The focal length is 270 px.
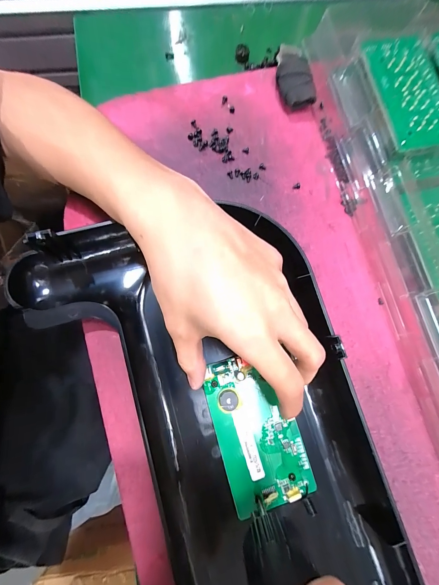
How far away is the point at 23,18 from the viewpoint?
0.271m

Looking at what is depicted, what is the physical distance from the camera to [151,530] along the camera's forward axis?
18.7 centimetres

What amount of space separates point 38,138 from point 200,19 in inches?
8.81

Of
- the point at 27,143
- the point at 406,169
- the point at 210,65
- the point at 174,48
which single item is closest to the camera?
the point at 27,143

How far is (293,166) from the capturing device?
0.812 feet

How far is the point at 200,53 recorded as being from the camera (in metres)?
0.289

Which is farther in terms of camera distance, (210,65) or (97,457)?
(97,457)

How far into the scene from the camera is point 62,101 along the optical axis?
190 mm

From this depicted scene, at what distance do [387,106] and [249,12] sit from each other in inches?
7.10

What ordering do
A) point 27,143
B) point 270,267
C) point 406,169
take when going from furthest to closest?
1. point 406,169
2. point 27,143
3. point 270,267

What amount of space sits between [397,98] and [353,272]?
14.8 centimetres

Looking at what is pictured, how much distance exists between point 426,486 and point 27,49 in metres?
0.586

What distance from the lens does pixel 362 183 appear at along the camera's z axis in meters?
0.238

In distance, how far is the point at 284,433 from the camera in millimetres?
199

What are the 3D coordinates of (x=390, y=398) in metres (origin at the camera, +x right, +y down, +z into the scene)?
(0.140, 0.087, 0.217)

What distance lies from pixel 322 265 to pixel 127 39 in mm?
300

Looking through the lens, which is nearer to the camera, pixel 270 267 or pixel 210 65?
pixel 270 267

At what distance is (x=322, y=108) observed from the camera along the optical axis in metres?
0.261

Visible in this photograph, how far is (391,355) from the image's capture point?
0.223 meters

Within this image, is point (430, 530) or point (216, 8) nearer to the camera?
point (430, 530)

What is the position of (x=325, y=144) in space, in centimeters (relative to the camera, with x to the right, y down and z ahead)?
(10.4, -14.4, 25.8)

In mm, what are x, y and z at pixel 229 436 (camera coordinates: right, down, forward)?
(7, 107, 196)

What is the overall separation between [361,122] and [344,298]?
0.483 feet
